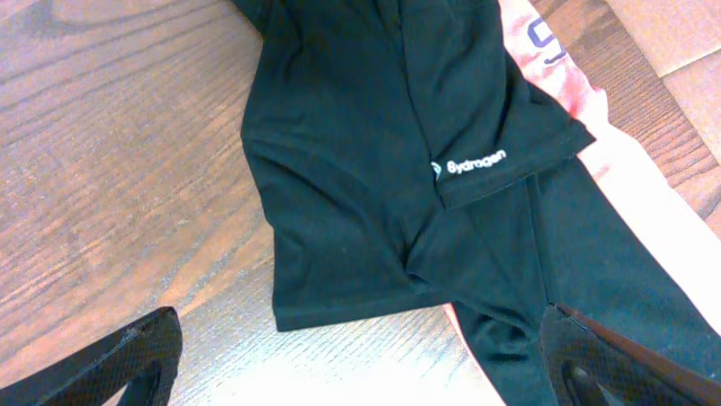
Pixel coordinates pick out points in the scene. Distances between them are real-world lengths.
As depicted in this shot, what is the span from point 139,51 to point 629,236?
459 millimetres

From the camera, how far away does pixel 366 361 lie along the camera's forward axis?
302 millimetres

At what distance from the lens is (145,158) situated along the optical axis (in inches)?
11.82

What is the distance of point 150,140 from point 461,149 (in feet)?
0.849

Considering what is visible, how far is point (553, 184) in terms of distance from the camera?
1.046 feet

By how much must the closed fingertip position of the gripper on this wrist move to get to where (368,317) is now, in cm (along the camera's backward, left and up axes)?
(-20.7, -1.0, -6.1)

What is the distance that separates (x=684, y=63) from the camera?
338 millimetres

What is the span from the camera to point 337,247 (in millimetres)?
301

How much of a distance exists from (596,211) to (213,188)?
0.334m

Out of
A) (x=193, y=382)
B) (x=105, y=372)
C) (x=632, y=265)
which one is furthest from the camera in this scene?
(x=632, y=265)

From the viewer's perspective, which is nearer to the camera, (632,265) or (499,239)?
(499,239)

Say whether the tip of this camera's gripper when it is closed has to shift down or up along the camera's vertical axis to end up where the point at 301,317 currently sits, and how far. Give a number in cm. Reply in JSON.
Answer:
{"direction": "down", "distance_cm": 5.8}

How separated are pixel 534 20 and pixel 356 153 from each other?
0.216m

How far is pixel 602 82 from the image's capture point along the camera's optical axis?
0.352 m

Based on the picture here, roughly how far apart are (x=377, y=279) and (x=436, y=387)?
10.5 centimetres

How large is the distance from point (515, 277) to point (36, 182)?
15.51 inches

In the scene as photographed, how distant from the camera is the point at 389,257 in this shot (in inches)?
11.89

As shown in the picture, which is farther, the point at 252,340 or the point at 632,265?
the point at 632,265

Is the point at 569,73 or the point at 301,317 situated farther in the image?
the point at 569,73

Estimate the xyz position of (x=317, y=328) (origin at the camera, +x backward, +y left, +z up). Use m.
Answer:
(-0.301, 0.033, -0.105)

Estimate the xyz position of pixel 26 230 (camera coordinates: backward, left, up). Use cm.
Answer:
(-28.5, 26.1, -2.3)

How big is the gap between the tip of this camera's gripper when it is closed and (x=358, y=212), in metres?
0.210

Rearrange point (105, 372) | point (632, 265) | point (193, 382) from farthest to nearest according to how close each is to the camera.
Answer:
point (632, 265) → point (193, 382) → point (105, 372)

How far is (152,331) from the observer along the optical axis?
0.287 feet

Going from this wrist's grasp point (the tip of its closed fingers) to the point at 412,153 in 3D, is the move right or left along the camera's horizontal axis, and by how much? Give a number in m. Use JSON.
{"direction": "right", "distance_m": 0.047}

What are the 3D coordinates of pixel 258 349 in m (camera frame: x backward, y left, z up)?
(-0.294, 0.080, -0.119)

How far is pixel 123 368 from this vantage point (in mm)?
78
